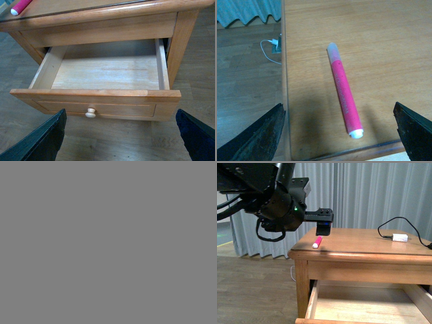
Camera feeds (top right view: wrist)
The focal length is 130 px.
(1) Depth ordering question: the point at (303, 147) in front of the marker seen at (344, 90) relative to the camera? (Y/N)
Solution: Y
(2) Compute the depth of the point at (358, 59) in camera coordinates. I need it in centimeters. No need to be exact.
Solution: 20 cm
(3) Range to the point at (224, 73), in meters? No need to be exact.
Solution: 0.84 m
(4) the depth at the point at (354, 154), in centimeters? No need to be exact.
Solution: 13 cm
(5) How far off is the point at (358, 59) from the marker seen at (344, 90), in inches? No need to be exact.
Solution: 3 in
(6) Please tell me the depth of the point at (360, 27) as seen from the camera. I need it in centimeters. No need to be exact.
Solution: 24 cm
